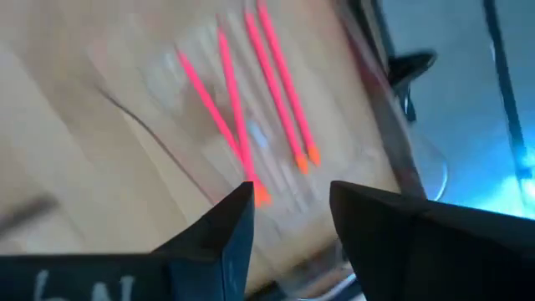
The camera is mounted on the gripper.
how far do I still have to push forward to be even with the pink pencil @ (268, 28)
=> 19.5 centimetres
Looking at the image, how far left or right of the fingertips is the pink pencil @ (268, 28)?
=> 1.1 centimetres left
